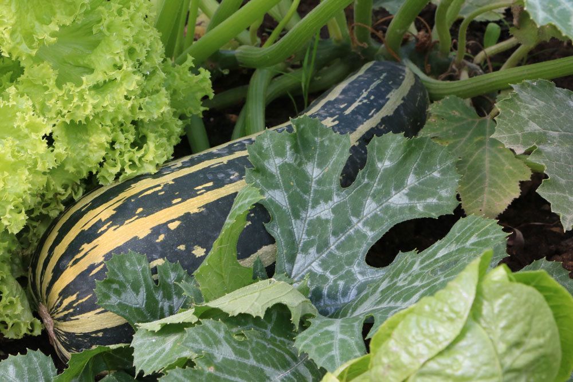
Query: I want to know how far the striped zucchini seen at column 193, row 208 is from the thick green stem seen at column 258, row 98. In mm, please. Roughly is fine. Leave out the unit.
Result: 205
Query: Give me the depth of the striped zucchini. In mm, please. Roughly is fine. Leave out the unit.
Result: 782
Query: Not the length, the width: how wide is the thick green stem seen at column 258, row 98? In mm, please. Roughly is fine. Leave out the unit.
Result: 20
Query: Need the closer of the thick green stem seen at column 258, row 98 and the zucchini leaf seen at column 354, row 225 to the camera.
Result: zucchini leaf
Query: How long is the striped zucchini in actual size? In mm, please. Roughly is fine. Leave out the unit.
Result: 361
